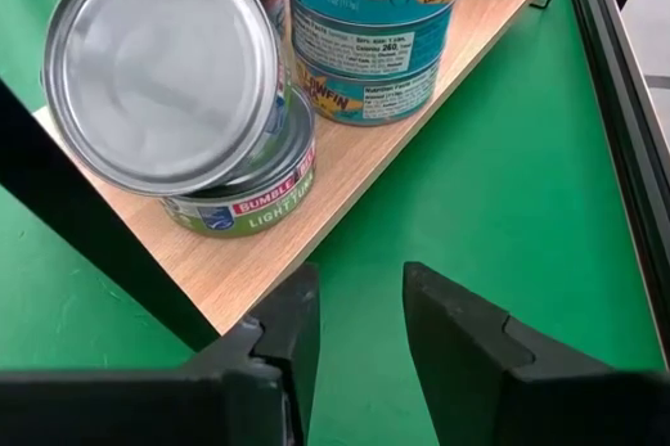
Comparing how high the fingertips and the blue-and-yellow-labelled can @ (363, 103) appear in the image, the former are lower.
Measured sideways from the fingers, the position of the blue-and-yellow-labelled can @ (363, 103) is 14 mm to the right.
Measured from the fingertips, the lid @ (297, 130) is 105 mm away.
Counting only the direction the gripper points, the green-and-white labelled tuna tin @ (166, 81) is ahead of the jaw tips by 63 mm.
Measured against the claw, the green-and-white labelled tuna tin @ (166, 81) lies left.
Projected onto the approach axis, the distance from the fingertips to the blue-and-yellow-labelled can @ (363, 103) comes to 135 mm.
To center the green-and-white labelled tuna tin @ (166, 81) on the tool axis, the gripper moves 65 mm to the left and 48 mm up.
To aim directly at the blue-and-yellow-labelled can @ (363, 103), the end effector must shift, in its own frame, up.
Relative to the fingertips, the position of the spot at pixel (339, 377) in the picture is lower.
